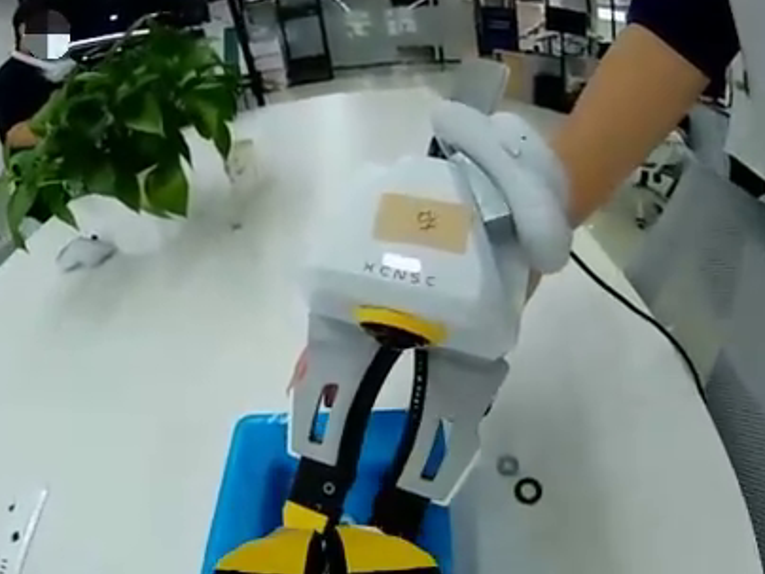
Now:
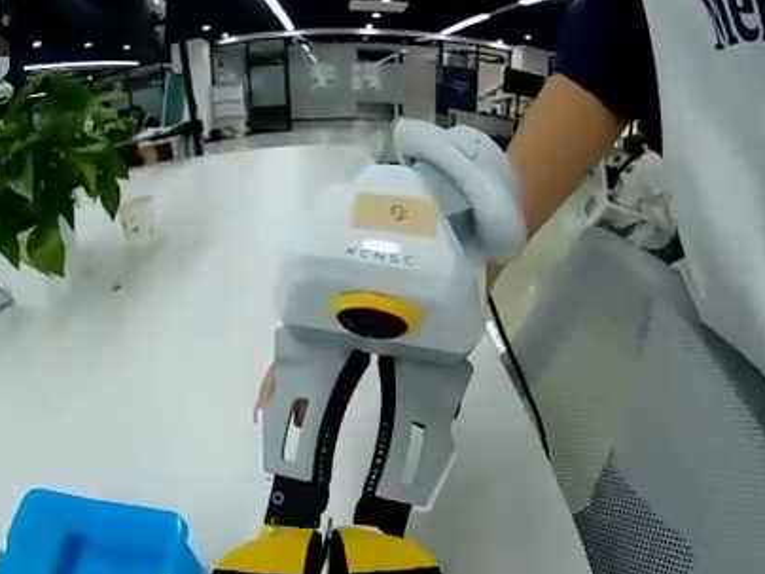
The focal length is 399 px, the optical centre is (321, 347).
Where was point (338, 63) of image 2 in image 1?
[371, 10]
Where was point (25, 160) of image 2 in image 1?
[143, 99]
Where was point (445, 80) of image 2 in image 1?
[485, 20]
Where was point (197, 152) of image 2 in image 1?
[260, 103]
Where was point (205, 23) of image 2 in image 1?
out of view
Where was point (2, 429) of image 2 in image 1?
[150, 371]
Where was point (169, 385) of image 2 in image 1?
hidden
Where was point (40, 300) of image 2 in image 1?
[153, 245]
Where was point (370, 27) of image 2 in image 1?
out of view
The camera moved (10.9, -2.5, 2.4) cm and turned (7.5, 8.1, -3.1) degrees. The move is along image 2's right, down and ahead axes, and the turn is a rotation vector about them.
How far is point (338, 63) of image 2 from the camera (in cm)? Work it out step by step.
Match in image 1: (371, 10)
Lens distortion: too large to triangulate
Estimated depth: about 498.4 cm
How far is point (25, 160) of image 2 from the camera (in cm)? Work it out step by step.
Match in image 1: (143, 99)
Lens distortion: too large to triangulate
Estimated depth: about 32.7 cm
